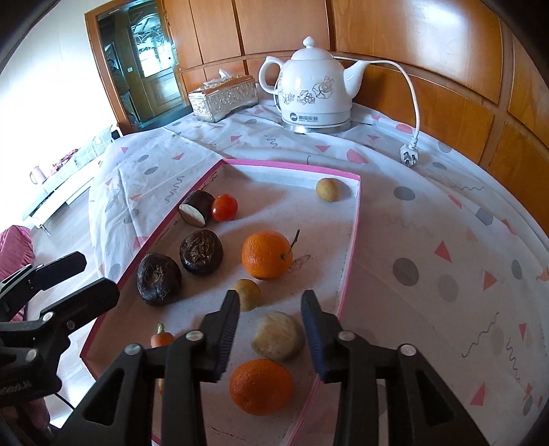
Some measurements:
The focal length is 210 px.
- Determine the physical width of the cherry tomato @ [225, 205]. Tell me briefly.
- Close to 0.027 m.
- what is distance of the silver tissue box to the camera
Tell me briefly.
- Approximately 0.441 m.
- Say how far the cherry tomato @ [225, 205] is from the pink-rimmed tray @ [277, 197]. Tell me briefly.
- Approximately 0.063 m.
- Depth-wise, the white electric kettle @ [315, 90] or the cherry tomato @ [225, 205]: which comes first? Tell me briefly.
- Going with the cherry tomato.
- How far from the camera would you say the pink-rimmed tray is? Tell me briefly.
- Looks like 0.242 m.
